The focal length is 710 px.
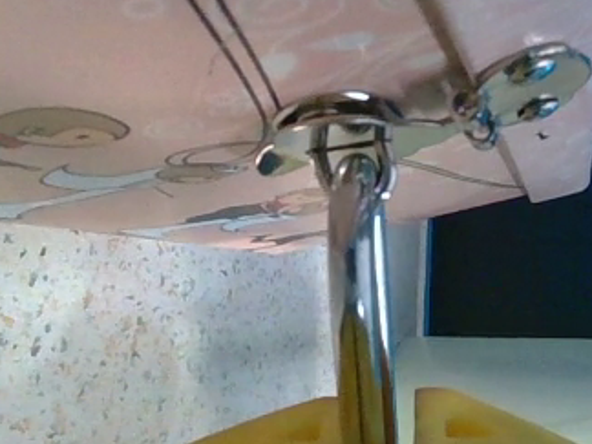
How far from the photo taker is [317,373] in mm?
363

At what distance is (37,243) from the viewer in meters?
0.176

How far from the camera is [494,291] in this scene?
67.6 centimetres

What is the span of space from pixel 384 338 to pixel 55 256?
131 millimetres

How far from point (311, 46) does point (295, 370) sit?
0.287m

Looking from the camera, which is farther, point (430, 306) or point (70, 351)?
point (430, 306)

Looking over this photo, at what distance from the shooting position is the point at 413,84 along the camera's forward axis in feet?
0.229

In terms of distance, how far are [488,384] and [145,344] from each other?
29.3 centimetres

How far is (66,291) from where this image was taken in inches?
7.34

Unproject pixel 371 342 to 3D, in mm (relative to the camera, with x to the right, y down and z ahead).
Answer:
(7, 11, 68)

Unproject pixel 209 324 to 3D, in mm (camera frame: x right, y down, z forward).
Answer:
(-30, 35, 257)

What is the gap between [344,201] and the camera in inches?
2.78

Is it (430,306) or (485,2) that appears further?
(430,306)

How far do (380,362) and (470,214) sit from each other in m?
0.644

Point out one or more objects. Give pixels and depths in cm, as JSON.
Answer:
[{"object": "silver shackle", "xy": [362, 262], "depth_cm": 6.8}, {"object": "hasp", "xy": [335, 119], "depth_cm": 7.1}]

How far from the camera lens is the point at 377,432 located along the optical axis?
2.82 inches

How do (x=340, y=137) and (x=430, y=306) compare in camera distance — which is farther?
(x=430, y=306)

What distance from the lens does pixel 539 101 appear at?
0.073 m
